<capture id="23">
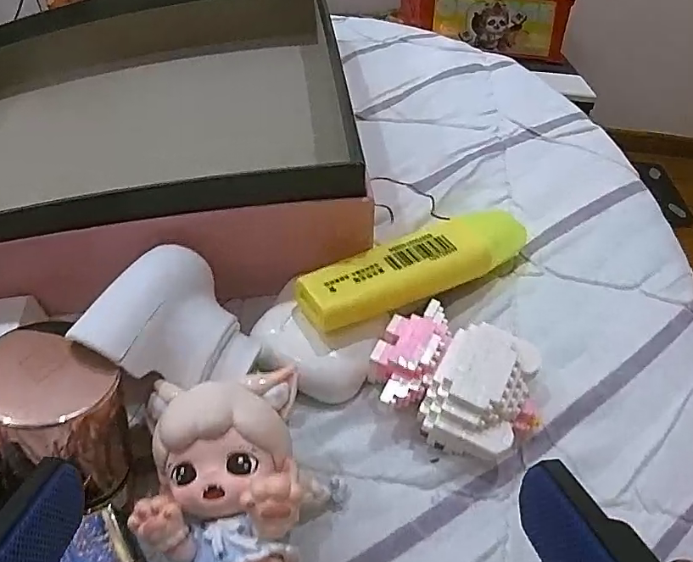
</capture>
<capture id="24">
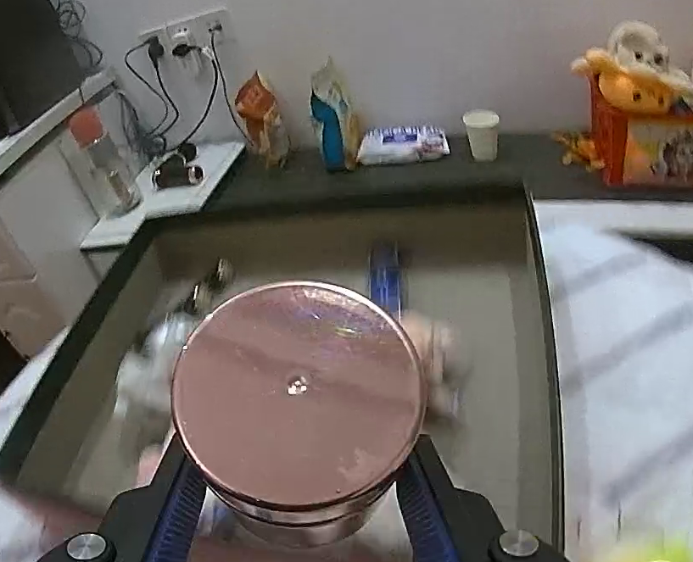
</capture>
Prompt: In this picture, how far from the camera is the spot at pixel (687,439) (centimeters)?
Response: Depth: 21.4 centimeters.

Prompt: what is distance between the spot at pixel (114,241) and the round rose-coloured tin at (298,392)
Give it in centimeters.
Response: My estimate is 110.3 centimeters.

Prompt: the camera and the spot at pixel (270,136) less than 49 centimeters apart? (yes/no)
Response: no

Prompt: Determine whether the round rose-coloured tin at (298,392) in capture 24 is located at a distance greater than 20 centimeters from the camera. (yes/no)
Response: no

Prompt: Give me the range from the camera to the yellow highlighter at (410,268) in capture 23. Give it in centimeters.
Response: Roughly 18.1 centimeters from the viewpoint.

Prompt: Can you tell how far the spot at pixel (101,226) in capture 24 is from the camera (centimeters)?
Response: 111.9 centimeters from the camera.

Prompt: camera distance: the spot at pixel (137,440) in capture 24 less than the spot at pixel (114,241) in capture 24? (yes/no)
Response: yes

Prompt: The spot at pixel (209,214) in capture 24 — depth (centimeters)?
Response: 37.0 centimeters.

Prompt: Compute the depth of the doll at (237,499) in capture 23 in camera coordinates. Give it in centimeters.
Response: About 12.2 centimeters.

